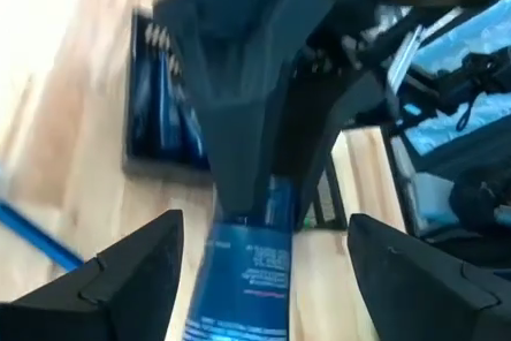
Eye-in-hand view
**Question:** What is the Euclidean distance from the gripper fingertips to the dark blue tube @ [235, 334]? In cm, please. Digits only.
**Answer:** 3.3

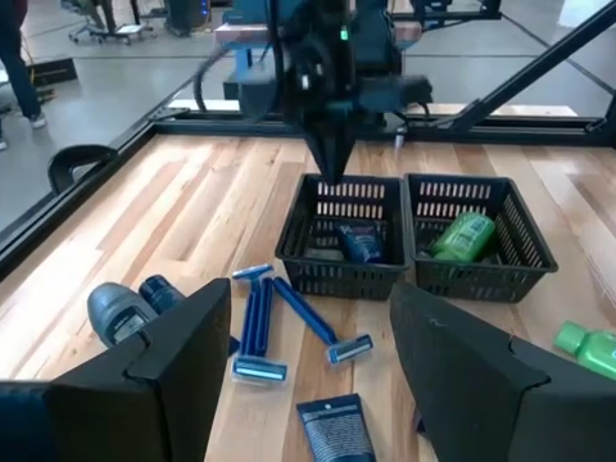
**Question:** What is the Euclidean distance from the gripper fingertips to the blue tube @ [331, 417]? In cm, please. Digits only.
**Answer:** 19.9

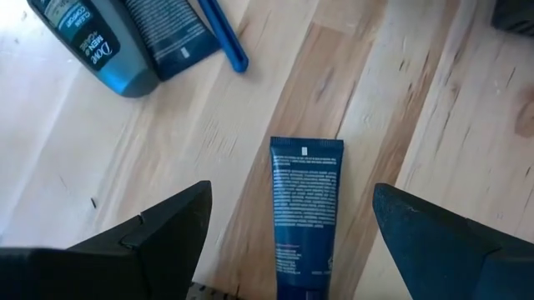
**Question:** What is the Euclidean distance from the gripper fingertips to the dark blue printed tube @ [304, 157]? In cm, please. Digits only.
**Answer:** 5.8

